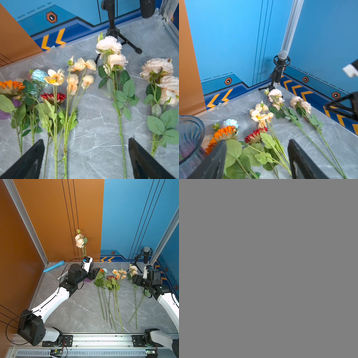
[request] Along the approach direction, how far is the vase at (192, 133) past the fingertips? Roughly is fine. Reply in plain English.
[reply] Estimated 91 millimeters.
[request] How big is the sideways gap from the hand to the vase at (192, 133), and which way? Roughly is fine. Reply in plain English.
[reply] 144 millimeters left, approximately.
